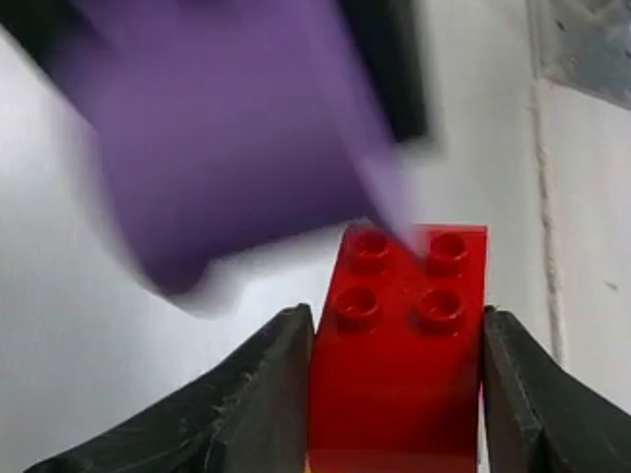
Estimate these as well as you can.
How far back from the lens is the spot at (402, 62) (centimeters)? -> 10.1 cm.
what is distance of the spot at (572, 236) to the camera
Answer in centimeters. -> 40.0 cm.
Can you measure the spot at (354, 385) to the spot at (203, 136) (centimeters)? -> 6.8 cm.
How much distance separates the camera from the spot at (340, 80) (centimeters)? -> 8.7 cm.
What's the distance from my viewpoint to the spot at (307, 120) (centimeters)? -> 8.1 cm.
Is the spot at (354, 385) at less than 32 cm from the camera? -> Yes.
